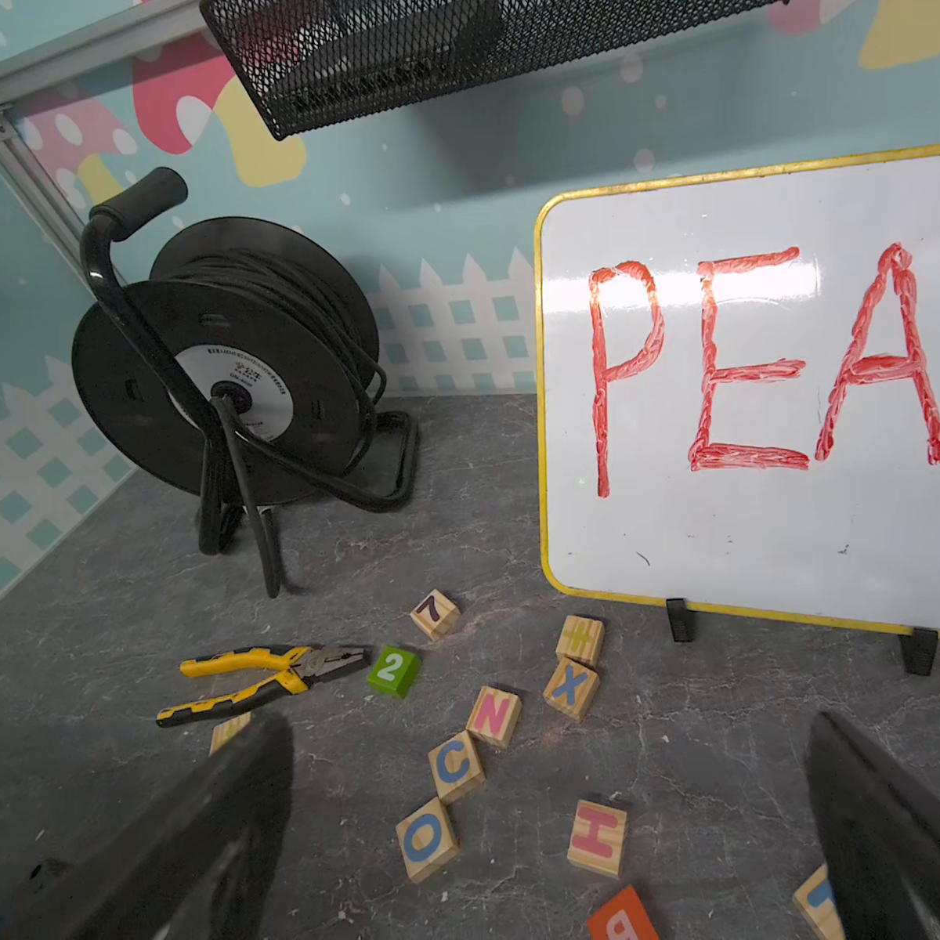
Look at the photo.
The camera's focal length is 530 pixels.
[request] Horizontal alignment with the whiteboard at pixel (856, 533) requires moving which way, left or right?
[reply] Right
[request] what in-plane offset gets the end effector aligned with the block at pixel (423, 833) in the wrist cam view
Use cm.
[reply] Left: 8.1 cm, then down: 25.9 cm
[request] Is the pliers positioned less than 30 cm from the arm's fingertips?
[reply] No
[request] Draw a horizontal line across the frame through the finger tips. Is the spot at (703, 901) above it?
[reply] No
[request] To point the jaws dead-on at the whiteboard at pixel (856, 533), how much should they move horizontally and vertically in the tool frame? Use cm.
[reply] Right: 20.2 cm, then down: 11.2 cm
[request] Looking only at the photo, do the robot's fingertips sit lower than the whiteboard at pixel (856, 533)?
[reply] Yes
